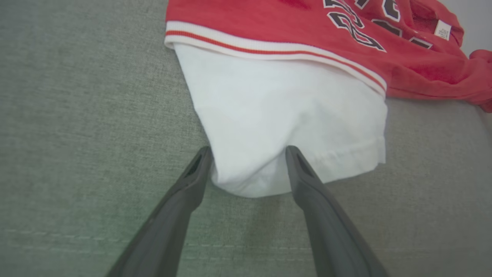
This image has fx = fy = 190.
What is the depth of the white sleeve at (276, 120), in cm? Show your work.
Real size ≈ 9.5 cm
Edges: (266, 196), (285, 60)
Size in pixels = √((285 − 266)² + (196 − 60)²) = 137 px
Depth = focal length × real size ÷ size in pixels = 190 × 9.5 ÷ 137 = 13.2 cm
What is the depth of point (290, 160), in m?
0.097
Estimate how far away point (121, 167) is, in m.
0.093
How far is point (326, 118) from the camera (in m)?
0.123
